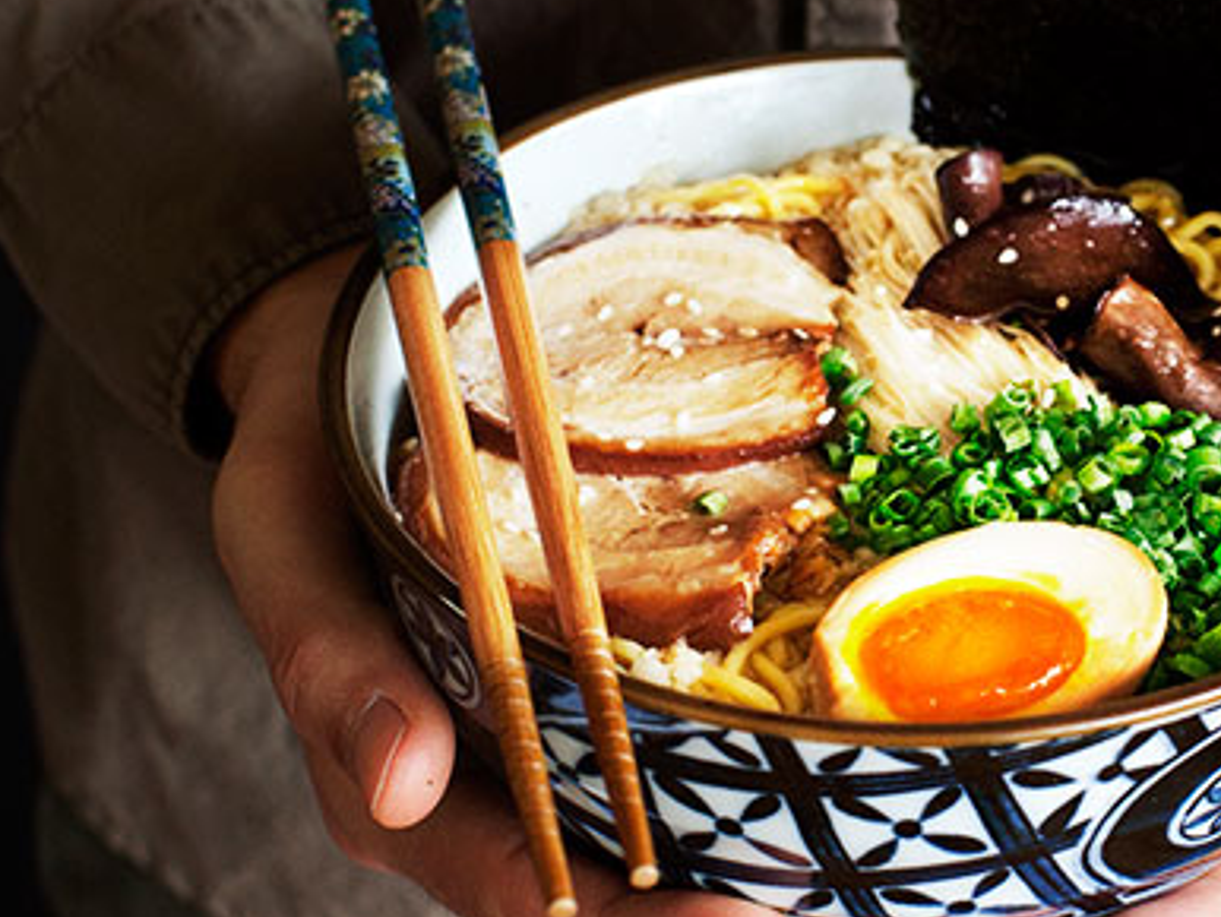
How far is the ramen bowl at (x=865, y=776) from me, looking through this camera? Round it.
about 0.47 m

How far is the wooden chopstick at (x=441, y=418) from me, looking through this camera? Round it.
about 0.50 m

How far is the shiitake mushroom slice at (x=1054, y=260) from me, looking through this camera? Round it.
about 0.57 m

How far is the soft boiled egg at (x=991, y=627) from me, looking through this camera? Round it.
about 0.51 m

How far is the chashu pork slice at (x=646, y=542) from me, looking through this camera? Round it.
about 0.53 m

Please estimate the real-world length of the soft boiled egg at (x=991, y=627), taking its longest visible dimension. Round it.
about 0.06 m

